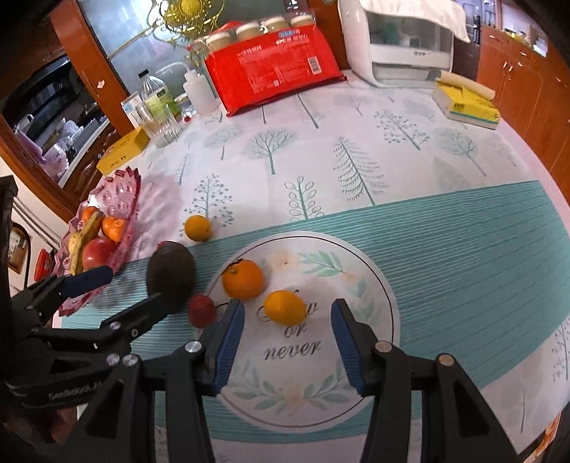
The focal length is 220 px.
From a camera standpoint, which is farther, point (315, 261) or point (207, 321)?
point (315, 261)

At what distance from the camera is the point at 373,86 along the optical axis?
1.370 feet

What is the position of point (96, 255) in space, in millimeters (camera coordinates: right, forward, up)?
(-273, 235, -29)

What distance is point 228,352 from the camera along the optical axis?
7.9cm

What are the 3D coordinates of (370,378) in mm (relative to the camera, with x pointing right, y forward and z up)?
(30, 61, -51)

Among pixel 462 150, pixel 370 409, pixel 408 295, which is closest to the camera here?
pixel 370 409

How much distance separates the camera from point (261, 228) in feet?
0.857

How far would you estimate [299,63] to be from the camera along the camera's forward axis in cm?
39.0

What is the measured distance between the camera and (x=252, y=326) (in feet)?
0.661

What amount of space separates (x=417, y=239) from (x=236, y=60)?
0.465 m

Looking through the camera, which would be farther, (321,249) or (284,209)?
(284,209)

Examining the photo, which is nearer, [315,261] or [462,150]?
[315,261]

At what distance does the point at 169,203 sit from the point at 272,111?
27.4 centimetres

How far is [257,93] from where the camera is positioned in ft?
1.345

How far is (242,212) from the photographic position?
282 mm

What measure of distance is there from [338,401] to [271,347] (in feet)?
0.265

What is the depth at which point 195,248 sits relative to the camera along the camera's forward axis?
0.881 feet

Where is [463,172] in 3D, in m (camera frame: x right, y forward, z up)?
(0.261, 0.241, 0.092)

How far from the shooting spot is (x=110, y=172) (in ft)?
1.674

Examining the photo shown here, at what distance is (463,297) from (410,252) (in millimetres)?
78

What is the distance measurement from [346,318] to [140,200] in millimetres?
424

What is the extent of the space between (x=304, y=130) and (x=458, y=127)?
30.2cm

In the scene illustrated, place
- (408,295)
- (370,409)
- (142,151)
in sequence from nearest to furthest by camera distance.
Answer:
(370,409), (408,295), (142,151)
